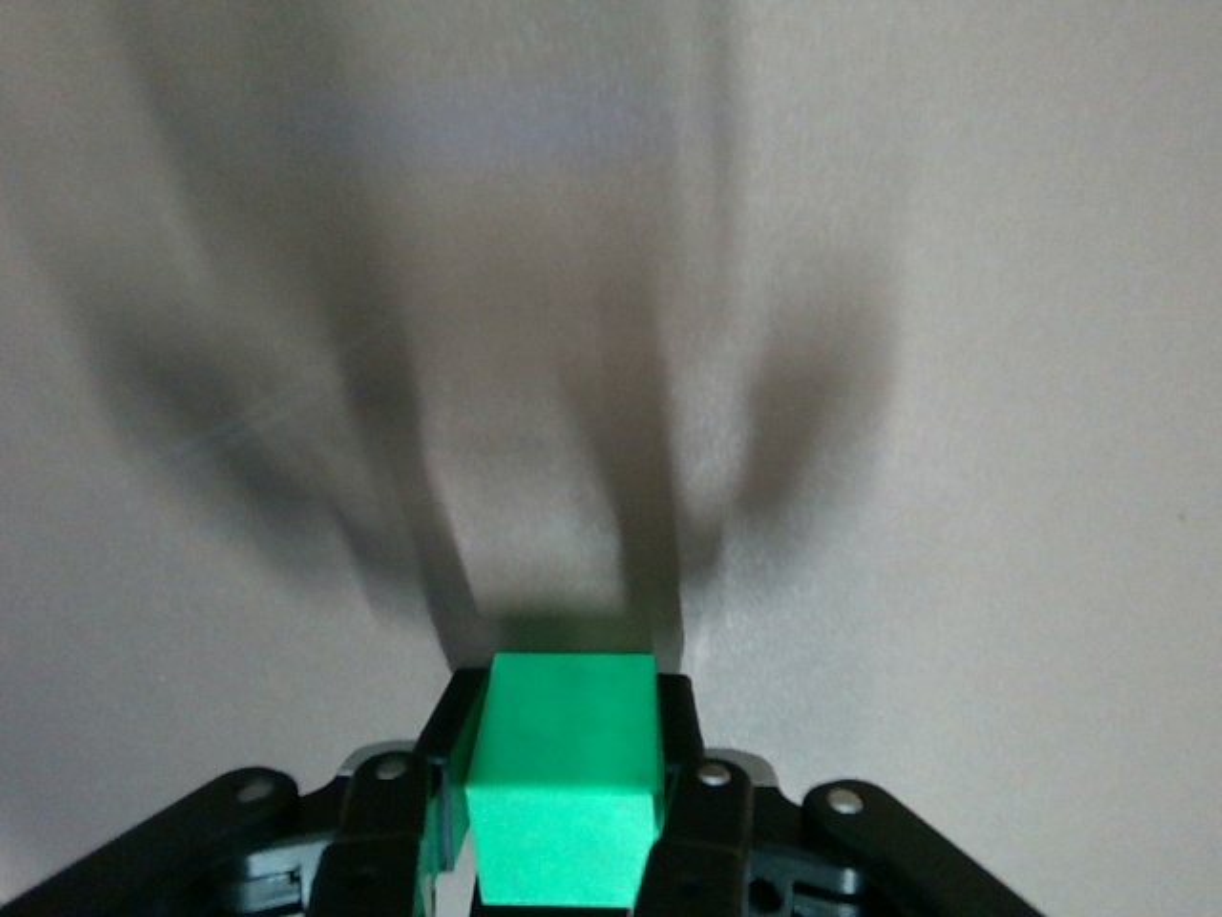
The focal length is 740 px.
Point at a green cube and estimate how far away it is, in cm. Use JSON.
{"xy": [566, 765], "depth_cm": 12.4}
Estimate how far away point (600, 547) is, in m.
0.144
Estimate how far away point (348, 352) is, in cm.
12.8
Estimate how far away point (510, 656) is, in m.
0.151
